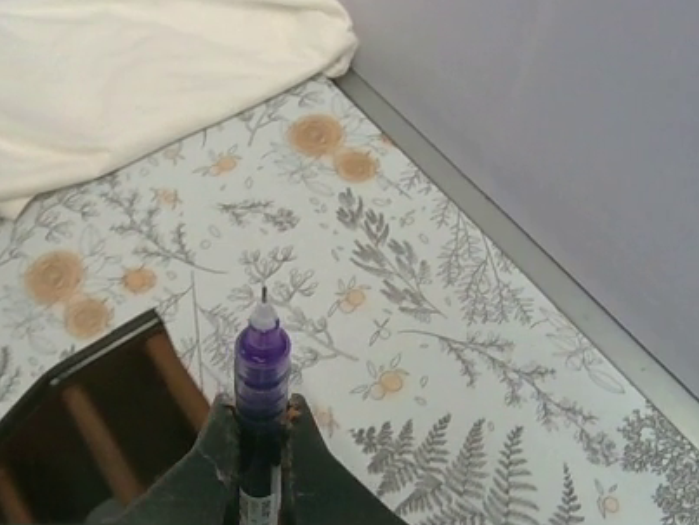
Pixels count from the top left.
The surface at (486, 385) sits 14.9 inches from the camera.
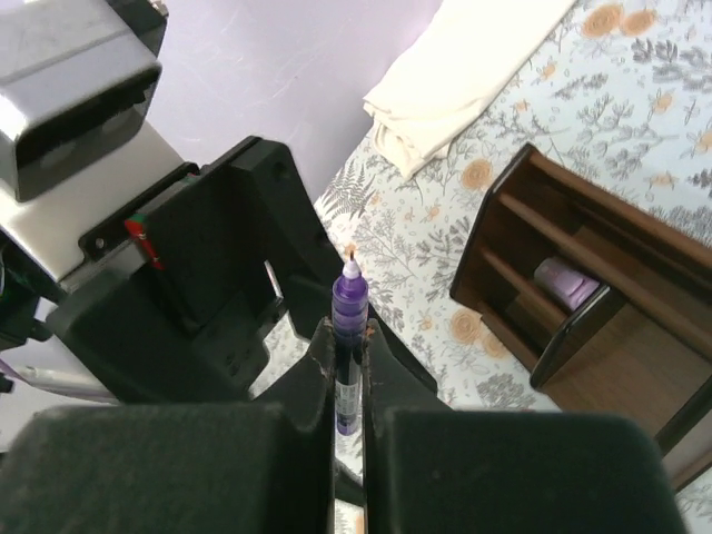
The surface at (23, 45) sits 3.6 inches from the camera.
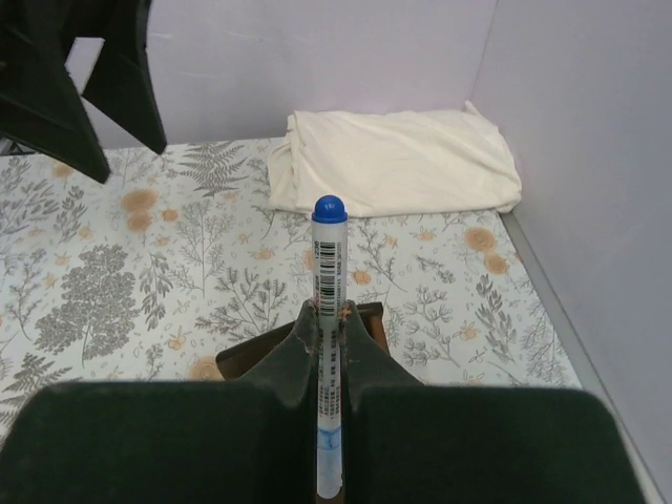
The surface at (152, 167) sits 23.5 inches from the camera.
